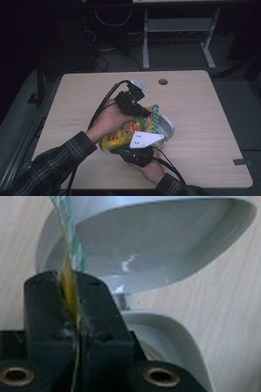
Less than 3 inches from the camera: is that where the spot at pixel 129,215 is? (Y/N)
N.
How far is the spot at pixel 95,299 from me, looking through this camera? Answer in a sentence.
Along the camera's viewing axis, the spot at pixel 95,299 is 3.9 inches out.
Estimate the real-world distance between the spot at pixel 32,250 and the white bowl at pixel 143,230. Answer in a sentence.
Going straight from the spot at pixel 32,250 to the white bowl at pixel 143,230 covers 6.2 inches.
